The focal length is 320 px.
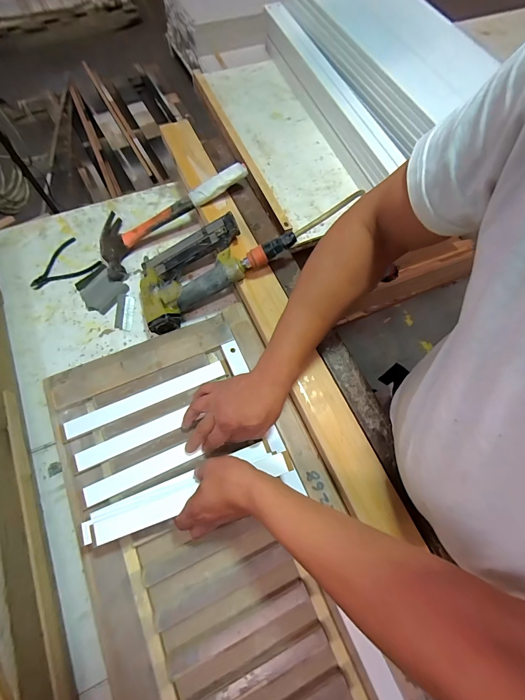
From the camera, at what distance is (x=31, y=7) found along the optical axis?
1847 millimetres

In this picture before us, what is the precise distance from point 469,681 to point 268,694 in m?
0.276

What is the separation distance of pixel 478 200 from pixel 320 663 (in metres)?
0.486

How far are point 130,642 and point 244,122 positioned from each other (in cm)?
95.0

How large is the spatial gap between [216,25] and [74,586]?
2.295m

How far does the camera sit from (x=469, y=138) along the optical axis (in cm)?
23.5

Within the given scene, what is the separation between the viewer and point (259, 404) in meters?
0.382

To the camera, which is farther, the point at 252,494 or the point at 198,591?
the point at 198,591

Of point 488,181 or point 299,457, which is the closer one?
point 488,181

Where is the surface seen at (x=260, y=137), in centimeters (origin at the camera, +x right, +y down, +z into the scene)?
(-0.4, -48.4, 73.9)

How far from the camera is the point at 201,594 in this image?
383 millimetres

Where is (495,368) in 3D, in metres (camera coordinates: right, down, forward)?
(0.165, 0.013, 0.229)

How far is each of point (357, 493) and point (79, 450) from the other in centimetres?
36.8

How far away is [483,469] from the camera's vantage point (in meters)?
0.249

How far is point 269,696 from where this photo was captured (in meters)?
0.351

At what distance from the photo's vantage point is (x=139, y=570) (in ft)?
1.278

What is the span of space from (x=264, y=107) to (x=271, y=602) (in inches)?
38.25

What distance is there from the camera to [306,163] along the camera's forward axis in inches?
27.98

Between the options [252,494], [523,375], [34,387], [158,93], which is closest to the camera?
[523,375]

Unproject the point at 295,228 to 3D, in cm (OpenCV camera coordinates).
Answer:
(6.5, -24.2, 64.7)

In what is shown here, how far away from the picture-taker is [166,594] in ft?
1.250

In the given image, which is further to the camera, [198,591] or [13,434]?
[13,434]

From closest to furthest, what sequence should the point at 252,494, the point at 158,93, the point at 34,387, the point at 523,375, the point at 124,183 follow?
1. the point at 523,375
2. the point at 252,494
3. the point at 34,387
4. the point at 124,183
5. the point at 158,93
